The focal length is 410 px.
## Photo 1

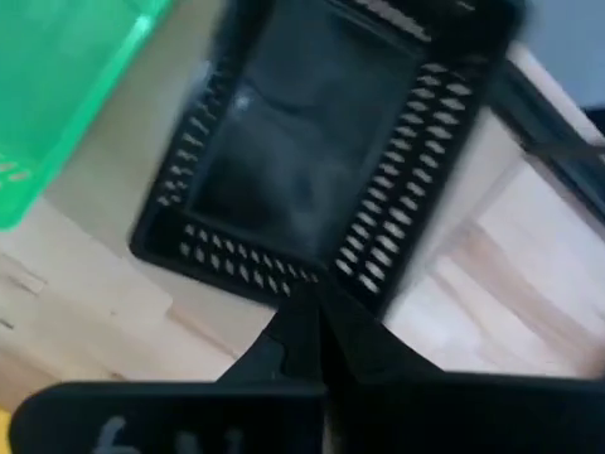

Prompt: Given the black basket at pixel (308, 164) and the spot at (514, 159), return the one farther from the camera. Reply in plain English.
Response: I think the spot at (514, 159).

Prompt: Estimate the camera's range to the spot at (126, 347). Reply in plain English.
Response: About 258 mm from the camera.

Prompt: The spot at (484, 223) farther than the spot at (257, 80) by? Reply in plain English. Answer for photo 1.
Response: Around 66 mm deeper.

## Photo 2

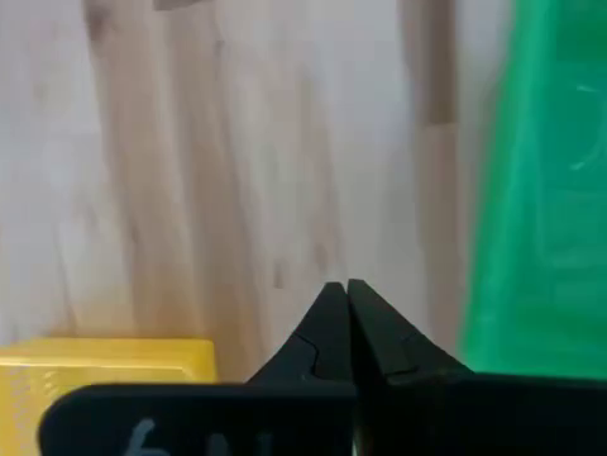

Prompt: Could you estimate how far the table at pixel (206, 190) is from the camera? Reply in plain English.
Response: It's about 235 mm away.

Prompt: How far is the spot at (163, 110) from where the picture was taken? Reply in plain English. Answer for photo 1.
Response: About 233 mm from the camera.

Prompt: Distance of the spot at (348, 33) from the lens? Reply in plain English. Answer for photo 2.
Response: The camera is 212 mm from the spot at (348, 33).

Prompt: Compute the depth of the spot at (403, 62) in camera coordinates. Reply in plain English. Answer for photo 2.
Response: About 209 mm from the camera.

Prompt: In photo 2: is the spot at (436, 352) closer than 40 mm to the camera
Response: no

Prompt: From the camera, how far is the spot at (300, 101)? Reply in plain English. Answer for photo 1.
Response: 242 mm or so.

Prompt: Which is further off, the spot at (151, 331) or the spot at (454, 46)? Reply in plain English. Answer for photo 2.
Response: The spot at (151, 331), I'd say.

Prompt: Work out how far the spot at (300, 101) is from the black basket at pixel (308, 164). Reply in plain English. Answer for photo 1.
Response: It comes to 38 mm.

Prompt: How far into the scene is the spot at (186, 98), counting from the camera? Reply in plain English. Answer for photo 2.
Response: It's about 230 mm away.

